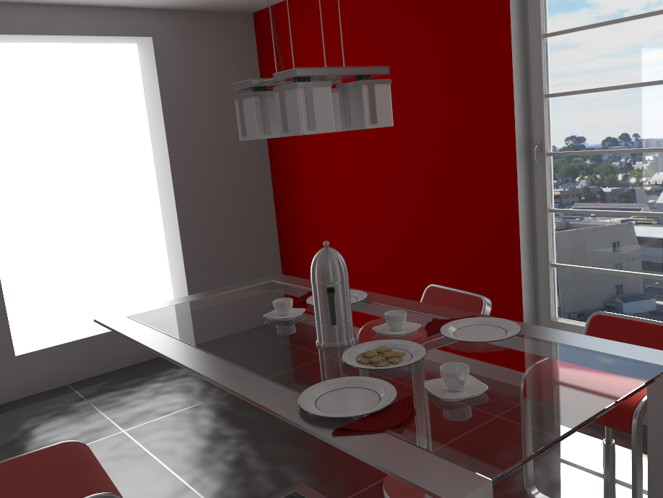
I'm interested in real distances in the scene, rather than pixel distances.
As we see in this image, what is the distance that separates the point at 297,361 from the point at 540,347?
0.62 m

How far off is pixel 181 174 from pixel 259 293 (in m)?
2.78

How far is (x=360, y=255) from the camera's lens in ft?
15.5

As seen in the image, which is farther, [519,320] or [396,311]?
[519,320]

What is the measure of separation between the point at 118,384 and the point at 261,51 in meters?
2.84

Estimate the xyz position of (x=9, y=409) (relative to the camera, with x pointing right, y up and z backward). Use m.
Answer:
(-2.12, -1.05, -4.21)

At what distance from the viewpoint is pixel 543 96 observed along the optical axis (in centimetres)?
344

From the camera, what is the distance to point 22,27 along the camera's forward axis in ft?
13.8

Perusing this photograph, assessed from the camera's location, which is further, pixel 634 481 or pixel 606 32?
pixel 606 32

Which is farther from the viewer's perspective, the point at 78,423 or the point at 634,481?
the point at 78,423

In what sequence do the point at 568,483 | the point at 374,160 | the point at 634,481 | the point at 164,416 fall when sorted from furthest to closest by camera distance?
the point at 374,160
the point at 164,416
the point at 568,483
the point at 634,481

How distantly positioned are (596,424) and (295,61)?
329 centimetres

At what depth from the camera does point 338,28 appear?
4467 millimetres

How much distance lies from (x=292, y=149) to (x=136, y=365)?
2.07 meters

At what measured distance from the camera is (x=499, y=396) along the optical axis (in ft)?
4.39

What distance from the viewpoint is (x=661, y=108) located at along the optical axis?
2.99 m

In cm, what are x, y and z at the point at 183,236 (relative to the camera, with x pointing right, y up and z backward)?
(-117, 10, -503)

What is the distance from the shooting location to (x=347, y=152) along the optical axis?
4.64 m

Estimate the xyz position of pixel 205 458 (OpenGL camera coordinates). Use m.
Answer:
(-0.65, -1.08, -3.29)

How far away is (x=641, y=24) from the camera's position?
9.81ft

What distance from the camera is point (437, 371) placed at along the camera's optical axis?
1508 millimetres

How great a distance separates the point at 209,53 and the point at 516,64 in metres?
2.58

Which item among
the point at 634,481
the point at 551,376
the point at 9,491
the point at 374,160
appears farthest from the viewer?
the point at 374,160
